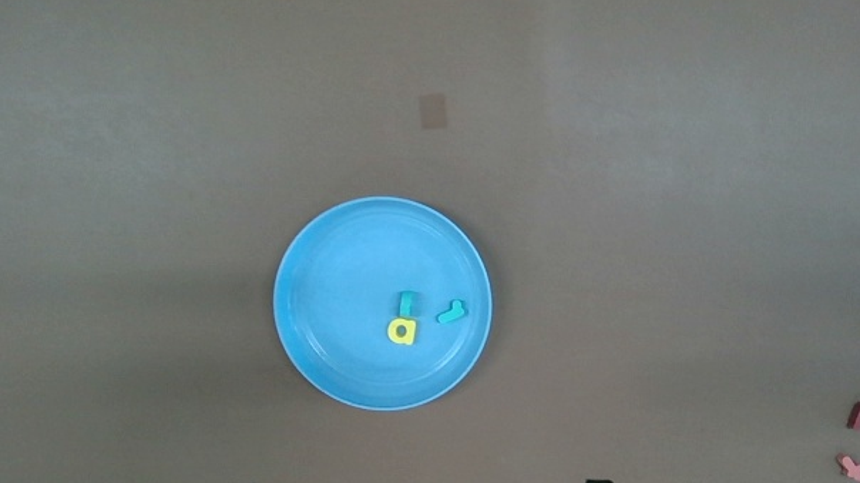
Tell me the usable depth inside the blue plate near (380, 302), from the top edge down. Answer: 1.8 cm.
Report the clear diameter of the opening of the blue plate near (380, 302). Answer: 18.8 cm.
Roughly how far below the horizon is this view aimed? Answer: 85 degrees.
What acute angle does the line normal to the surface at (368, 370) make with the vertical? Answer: 10 degrees.
